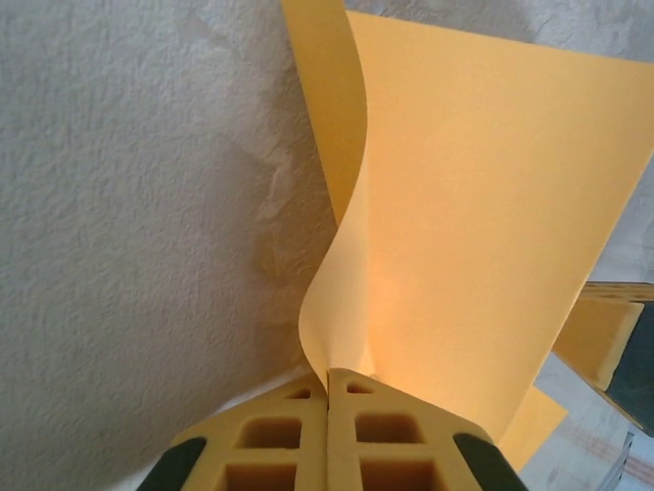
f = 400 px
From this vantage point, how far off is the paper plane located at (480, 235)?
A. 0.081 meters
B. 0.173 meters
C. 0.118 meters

C

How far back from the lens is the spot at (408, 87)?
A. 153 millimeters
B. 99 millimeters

B

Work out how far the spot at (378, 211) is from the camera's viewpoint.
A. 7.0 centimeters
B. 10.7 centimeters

B

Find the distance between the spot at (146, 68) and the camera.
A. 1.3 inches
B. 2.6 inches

B

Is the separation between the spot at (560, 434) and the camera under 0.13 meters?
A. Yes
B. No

B

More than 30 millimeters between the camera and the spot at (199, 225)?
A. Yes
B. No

A

